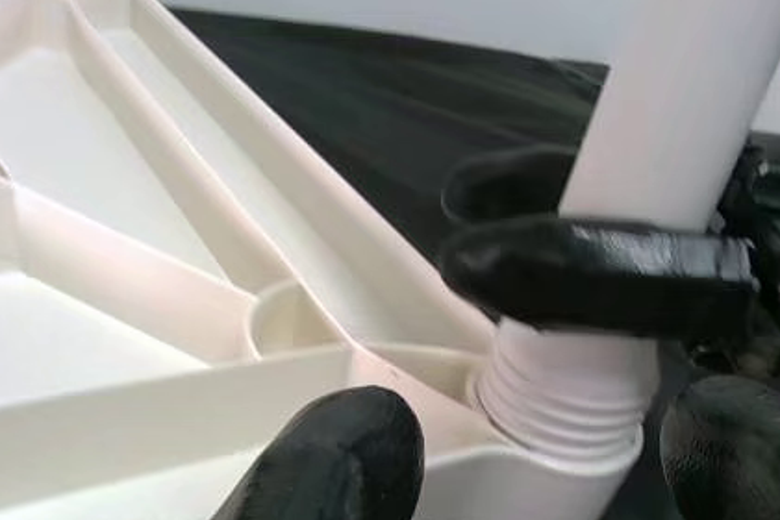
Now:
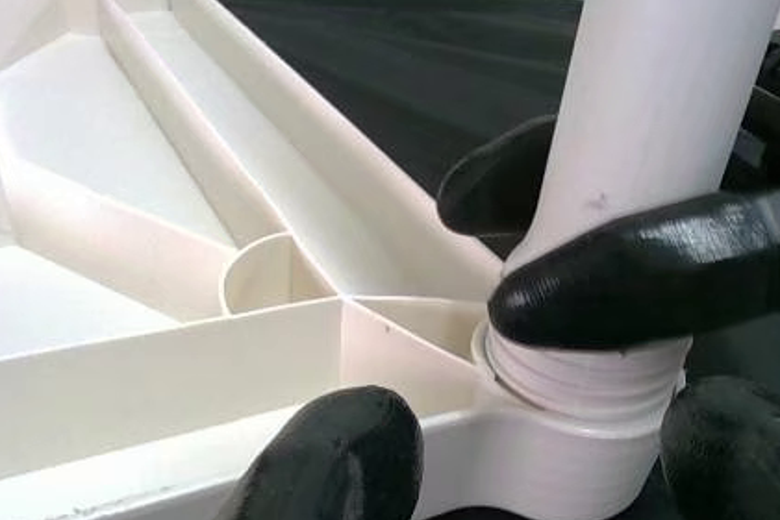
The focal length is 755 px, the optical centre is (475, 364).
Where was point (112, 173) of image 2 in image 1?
[101, 201]
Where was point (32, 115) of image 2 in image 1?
[13, 136]
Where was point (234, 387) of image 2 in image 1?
[254, 421]
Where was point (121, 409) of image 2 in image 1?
[157, 440]
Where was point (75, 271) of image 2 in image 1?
[81, 300]
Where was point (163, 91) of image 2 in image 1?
[150, 124]
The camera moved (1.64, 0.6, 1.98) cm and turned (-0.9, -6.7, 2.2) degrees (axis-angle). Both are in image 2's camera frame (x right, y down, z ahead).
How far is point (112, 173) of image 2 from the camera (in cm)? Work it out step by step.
Same point in image 1: (101, 201)
Lens distortion: small
With the camera's turn undone = (101, 201) rotated by (0.9, 6.7, -2.2) degrees = (199, 209)
Disparity in x = 199 - 112 = 87 px
Pixels from centre = 199 - 475 = -276 px
Depth = (focal length * move right - pixels from centre * move ahead) / disparity = (755 * 1.64 - (-276) * 1.98) / 87 = (1238.2 - (-546.48)) / 87 = 1784.68 / 87 = 20.5 cm
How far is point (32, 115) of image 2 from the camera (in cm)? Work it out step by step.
Same point in image 1: (13, 136)
Lens distortion: small
With the camera's turn undone = (13, 136) rotated by (0.9, 6.7, -2.2) degrees = (117, 153)
Disparity in x = 117 - 32 = 85 px
Pixels from centre = 117 - 475 = -358 px
Depth = (focal length * move right - pixels from centre * move ahead) / disparity = (755 * 1.64 - (-358) * 1.98) / 85 = (1238.2 - (-708.84)) / 85 = 1947.04 / 85 = 22.9 cm
